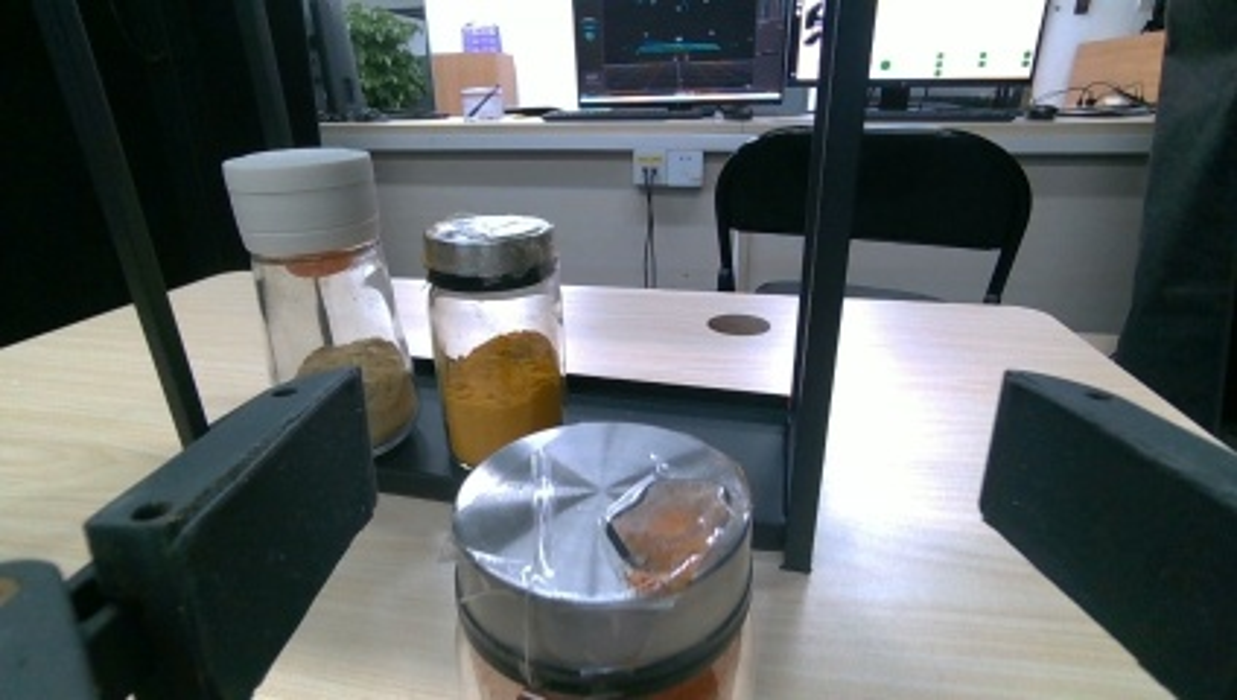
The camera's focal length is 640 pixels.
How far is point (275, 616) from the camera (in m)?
0.070
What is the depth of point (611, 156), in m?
1.667
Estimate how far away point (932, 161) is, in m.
0.902
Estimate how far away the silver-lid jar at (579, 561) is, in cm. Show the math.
Real size ≈ 5.9 cm
Edges: (456, 561), (751, 561)
Apparent size = 751 − 456 = 295 px
Distance from the camera = focal length × real size ÷ apparent size = 640 × 5.9 ÷ 295 = 12.8 cm
